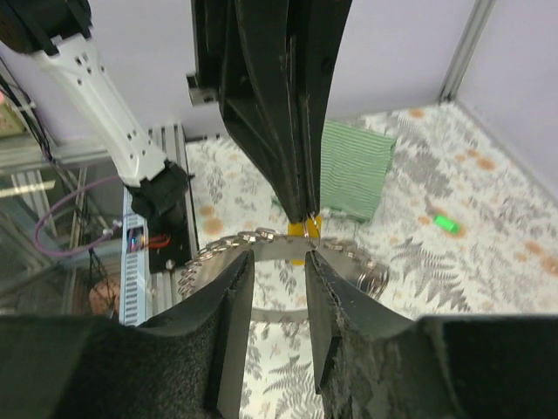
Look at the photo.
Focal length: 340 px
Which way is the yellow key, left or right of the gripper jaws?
right
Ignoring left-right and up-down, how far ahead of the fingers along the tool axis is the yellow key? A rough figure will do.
approximately 4 cm
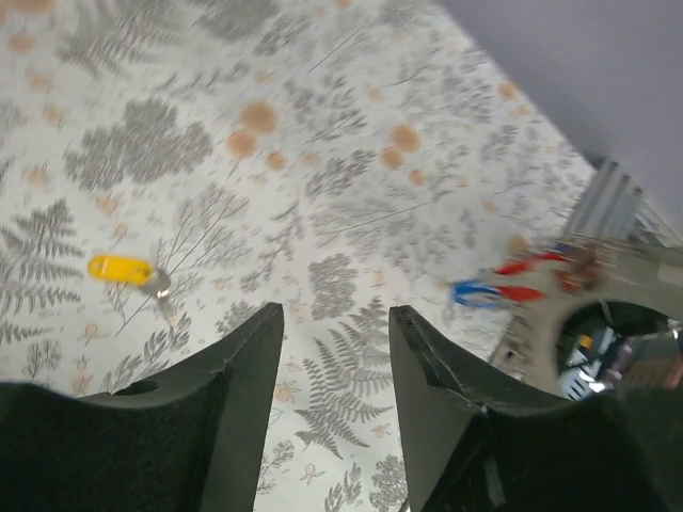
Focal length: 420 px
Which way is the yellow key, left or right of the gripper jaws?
left
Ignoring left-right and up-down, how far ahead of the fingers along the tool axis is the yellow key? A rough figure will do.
approximately 14 cm
